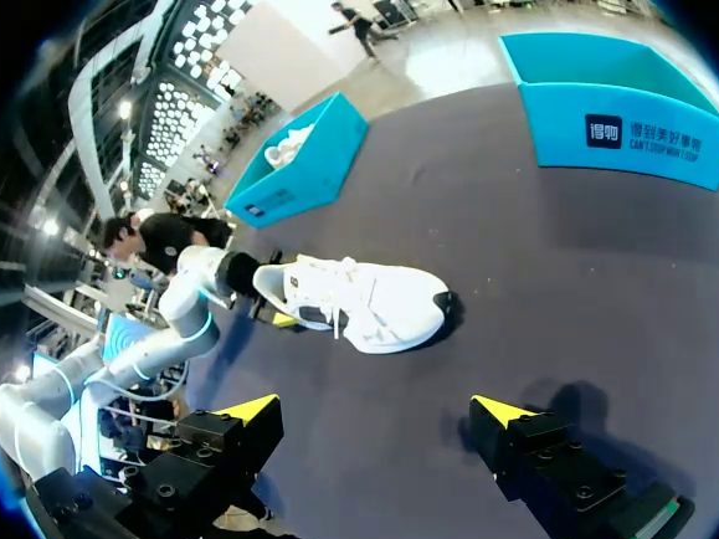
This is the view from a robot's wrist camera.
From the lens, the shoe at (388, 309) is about 11.1in away.
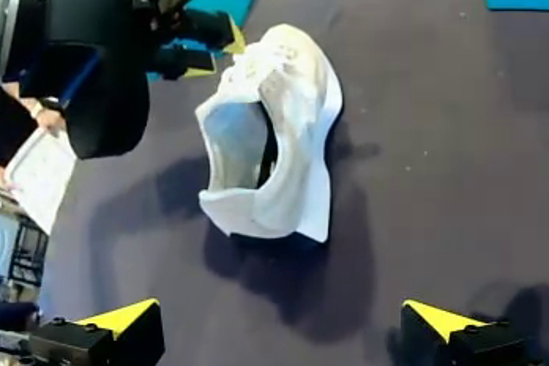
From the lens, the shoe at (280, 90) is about 11.7in away.
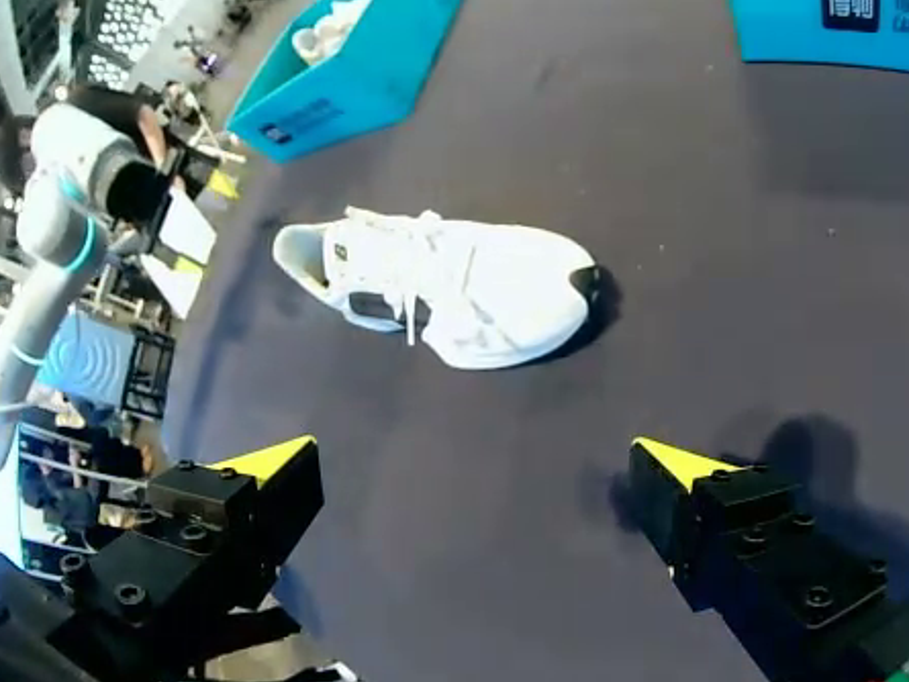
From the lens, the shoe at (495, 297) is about 11.1in away.
